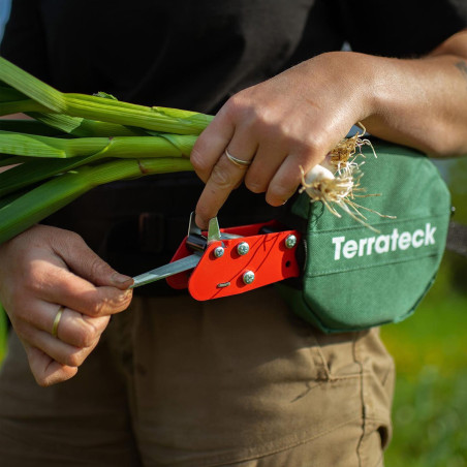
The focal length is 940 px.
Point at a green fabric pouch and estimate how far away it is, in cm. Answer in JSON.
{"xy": [367, 255], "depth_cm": 72.8}
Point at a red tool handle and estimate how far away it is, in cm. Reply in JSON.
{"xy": [240, 262], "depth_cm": 67.2}
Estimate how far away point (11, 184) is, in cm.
68.0
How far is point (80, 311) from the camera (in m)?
0.65
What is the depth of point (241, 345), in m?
0.74
